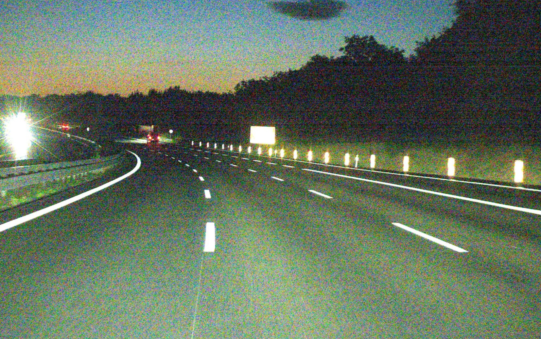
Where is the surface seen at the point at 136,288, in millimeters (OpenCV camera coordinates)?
(-1454, 1279, 12141)

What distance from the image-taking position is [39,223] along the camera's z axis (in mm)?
22555

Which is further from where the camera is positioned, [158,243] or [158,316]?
[158,243]

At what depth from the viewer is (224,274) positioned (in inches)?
536

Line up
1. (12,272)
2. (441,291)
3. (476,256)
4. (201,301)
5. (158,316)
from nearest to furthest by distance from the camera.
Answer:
(158,316) → (201,301) → (441,291) → (12,272) → (476,256)

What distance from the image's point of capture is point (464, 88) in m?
76.7

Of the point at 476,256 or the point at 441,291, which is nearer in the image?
the point at 441,291

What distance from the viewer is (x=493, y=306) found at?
11069mm

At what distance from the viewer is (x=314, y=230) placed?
2095 centimetres

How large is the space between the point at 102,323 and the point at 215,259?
5.61 meters

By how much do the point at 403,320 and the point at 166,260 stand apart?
5650 mm

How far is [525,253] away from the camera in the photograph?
16676 mm

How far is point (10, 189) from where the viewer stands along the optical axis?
92.0 ft

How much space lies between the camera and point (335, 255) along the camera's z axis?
1615 cm

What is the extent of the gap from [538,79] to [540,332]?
164 ft

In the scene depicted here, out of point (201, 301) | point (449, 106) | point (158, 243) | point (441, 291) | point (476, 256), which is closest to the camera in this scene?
point (201, 301)

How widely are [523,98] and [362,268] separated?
47.4 meters

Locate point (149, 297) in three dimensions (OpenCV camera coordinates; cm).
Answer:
(-124, 131, 1150)

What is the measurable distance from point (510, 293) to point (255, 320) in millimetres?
3361

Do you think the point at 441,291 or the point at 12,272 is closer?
the point at 441,291

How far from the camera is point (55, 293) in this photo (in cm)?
1173

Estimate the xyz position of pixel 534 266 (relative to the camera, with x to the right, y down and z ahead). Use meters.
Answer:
(3.47, 1.27, 14.77)

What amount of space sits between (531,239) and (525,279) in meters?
5.66
